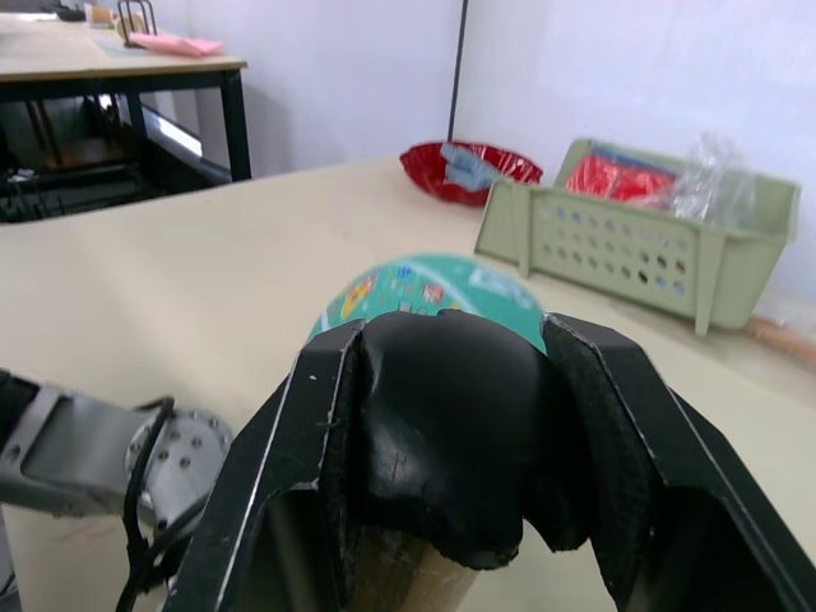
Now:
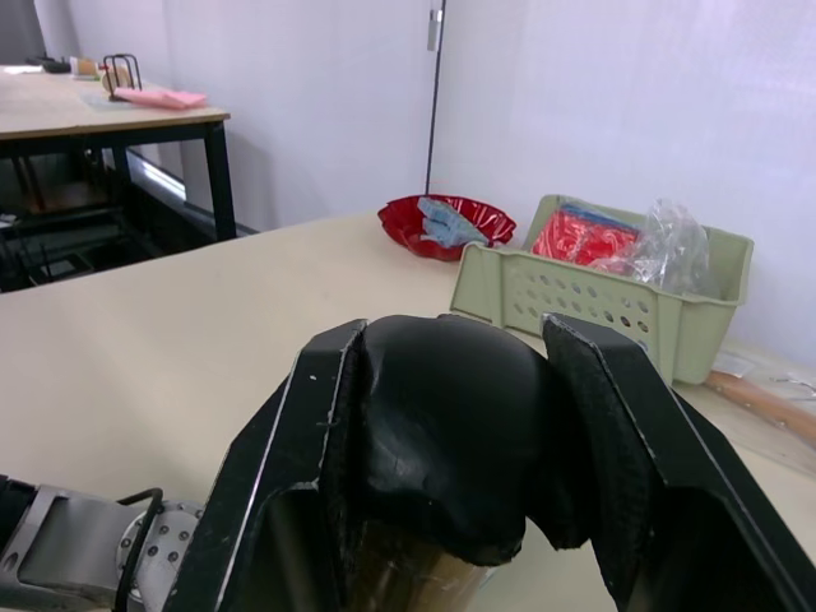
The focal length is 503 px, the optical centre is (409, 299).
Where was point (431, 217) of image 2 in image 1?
[455, 163]
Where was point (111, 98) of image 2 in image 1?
[126, 45]
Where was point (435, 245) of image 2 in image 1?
[459, 189]
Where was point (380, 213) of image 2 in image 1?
[402, 158]
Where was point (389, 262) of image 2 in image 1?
[410, 205]
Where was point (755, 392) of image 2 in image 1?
[798, 339]
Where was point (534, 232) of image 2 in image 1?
[564, 175]
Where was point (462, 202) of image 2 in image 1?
[486, 149]
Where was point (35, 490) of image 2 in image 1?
[38, 387]
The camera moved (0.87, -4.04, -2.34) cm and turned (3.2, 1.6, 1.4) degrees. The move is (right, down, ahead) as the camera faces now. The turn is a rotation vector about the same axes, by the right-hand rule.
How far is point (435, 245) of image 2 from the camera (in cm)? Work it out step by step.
Match in image 1: (459, 189)
Lens distortion: small
With the camera's turn undone = (459, 189) rotated by (-3.2, -1.6, -1.4) degrees = (442, 217)
Shift in y = 217 - 245 = -28 px
Pixels from centre = 217 - 299 = -82 px
Depth = (focal length × move down - pixels from centre × move ahead) / shift = (503 × (-4.04) - (-82) × (-2.34)) / (-28) = (-2032.12 - 191.88) / (-28) = -2224 / (-28) = 79.4 cm
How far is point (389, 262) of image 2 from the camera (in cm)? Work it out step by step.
Match in image 1: (410, 205)
Lens distortion: small
With the camera's turn undone = (410, 205) rotated by (-3.2, -1.6, -1.4) degrees = (394, 234)
Shift in y = 234 - 262 = -28 px
Pixels from centre = 234 - 299 = -65 px
Depth = (focal length × move down - pixels from centre × move ahead) / shift = (503 × (-4.04) - (-65) × (-2.34)) / (-28) = (-2032.12 - 152.1) / (-28) = -2184.22 / (-28) = 78.0 cm
